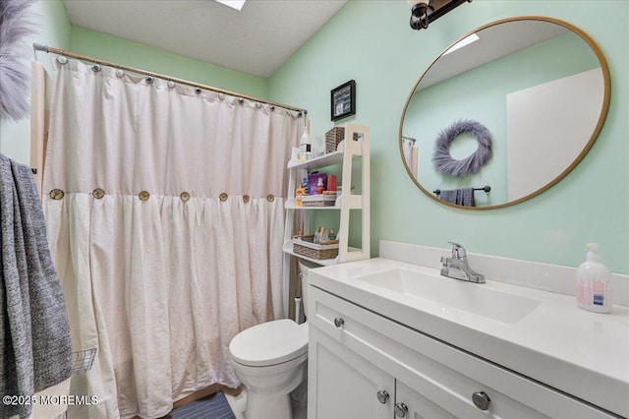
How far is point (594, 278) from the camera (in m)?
0.664
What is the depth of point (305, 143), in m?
1.621
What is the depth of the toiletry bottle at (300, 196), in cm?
162.1
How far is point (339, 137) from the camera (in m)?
1.367
